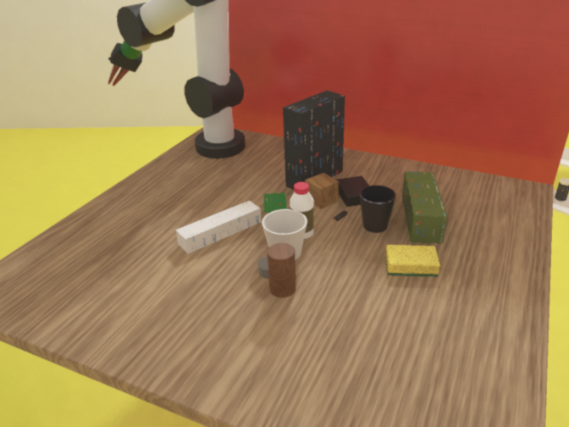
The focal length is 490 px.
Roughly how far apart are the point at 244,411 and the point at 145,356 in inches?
7.80

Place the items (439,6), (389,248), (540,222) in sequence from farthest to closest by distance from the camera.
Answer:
1. (439,6)
2. (540,222)
3. (389,248)

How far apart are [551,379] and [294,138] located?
1.347 metres

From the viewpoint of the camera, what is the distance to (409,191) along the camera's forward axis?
3.528 feet

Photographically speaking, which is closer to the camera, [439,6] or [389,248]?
[389,248]

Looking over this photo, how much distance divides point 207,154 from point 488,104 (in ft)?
2.528

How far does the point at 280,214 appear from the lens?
1014 mm

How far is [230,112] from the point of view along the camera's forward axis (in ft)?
4.515

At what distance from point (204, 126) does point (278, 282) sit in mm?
655

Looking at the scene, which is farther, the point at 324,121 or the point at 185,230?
the point at 324,121

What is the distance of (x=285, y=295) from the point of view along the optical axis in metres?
0.902

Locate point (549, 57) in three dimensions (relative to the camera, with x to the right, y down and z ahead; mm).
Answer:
(642, -380, 1165)

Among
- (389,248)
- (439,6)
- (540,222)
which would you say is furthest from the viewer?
(439,6)

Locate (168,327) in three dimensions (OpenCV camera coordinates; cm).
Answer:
(-19.7, 19.5, 85.7)

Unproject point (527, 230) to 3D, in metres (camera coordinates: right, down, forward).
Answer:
(0.532, 0.038, 1.051)

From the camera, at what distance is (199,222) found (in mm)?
1056

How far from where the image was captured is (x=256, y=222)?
3.634 feet

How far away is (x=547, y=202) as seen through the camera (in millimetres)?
1142

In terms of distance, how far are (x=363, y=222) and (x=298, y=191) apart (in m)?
0.171

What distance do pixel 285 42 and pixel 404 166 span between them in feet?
1.676

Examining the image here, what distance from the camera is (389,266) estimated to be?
3.059ft

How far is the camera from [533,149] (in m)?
1.290
